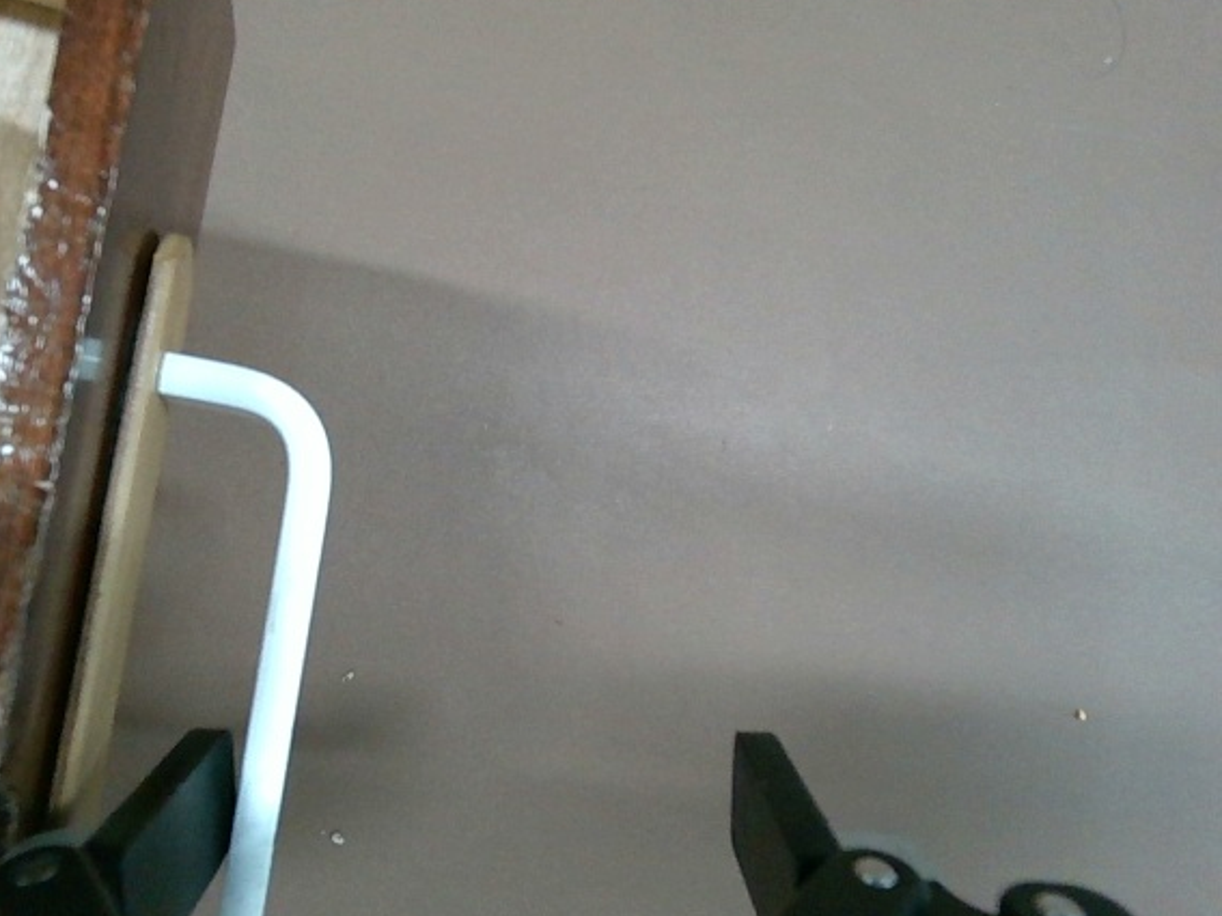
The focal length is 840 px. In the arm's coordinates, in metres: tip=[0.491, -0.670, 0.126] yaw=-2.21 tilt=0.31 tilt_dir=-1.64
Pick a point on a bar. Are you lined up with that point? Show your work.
Bar: at (285, 580)
Where the gripper would land: (413, 669)
Error right in the image ~ -0.037 m
Error up in the image ~ 0.041 m
Image right, in the arm's axes = (cos(yaw), sin(yaw)) = (cos(-2.21), sin(-2.21)) = (-0.597, -0.803)
Image up, in the arm's axes = (-sin(yaw), cos(yaw)) = (0.803, -0.597)
Move = error right * image right + error up * image up = -0.037 * (-0.597, -0.803) + 0.041 * (0.803, -0.597) = (0.055, 0.005) m
New position = tip + move = (0.491, -0.670) + (0.055, 0.005) = (0.546, -0.665) m
Length of the move = sqrt(0.055**2 + 0.005**2) = 0.055 m
Lined up (within 0.02 m)? 0.055 >= 0.02, so no
